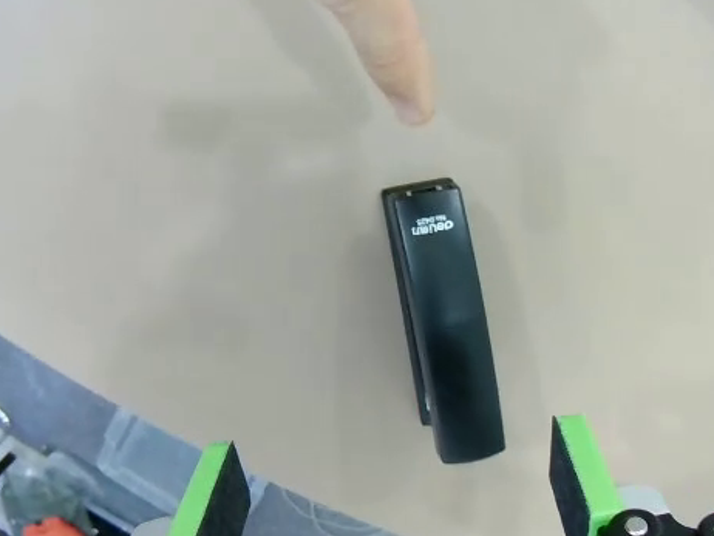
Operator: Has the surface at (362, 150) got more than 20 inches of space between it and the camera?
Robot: no
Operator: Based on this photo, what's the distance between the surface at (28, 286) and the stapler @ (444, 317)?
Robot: That's roughly 8.2 inches.
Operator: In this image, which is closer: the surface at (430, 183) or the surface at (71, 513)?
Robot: The surface at (430, 183), I think.
